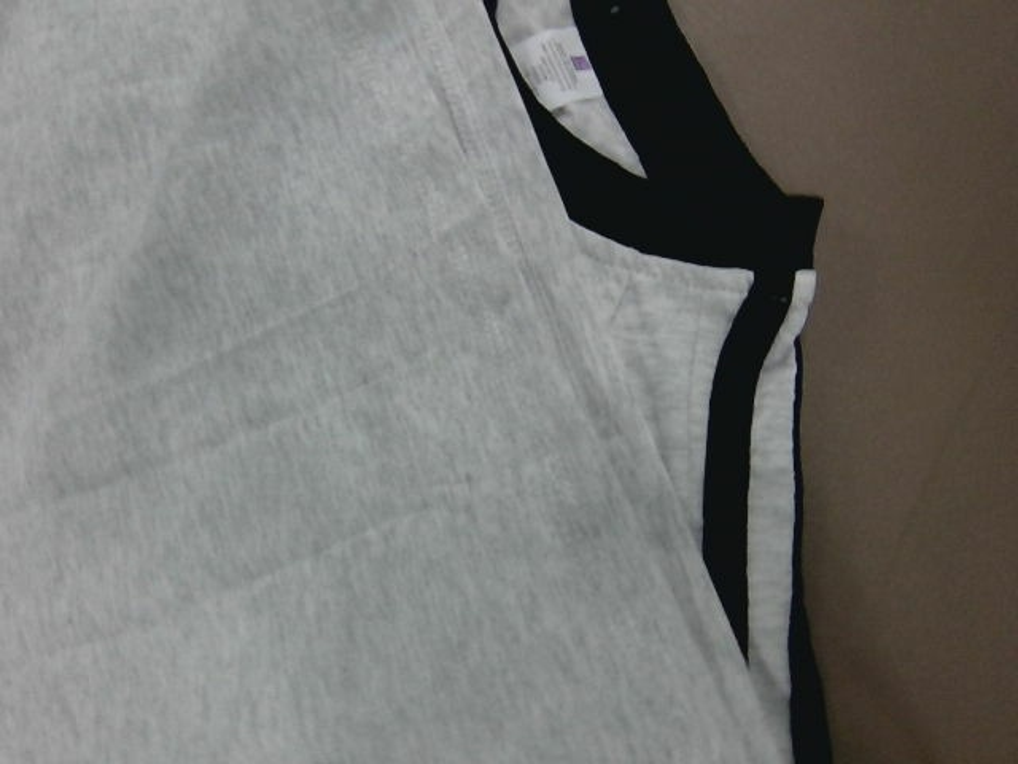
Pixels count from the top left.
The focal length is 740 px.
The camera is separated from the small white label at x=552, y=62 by 224 mm.
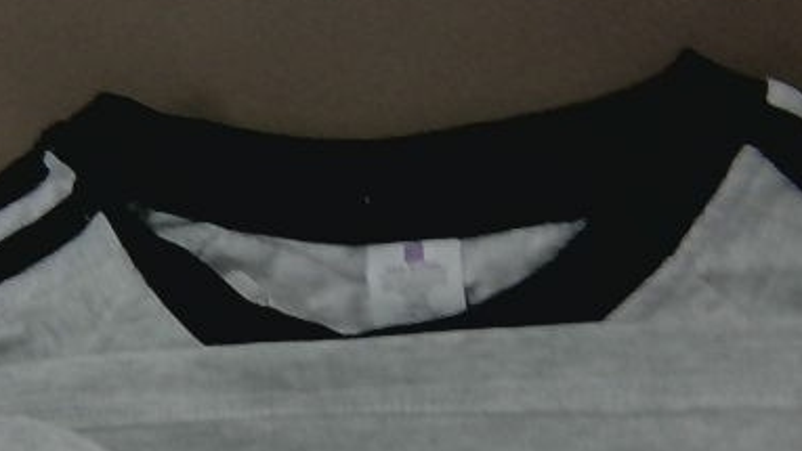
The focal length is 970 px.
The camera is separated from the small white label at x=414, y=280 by 265 mm.
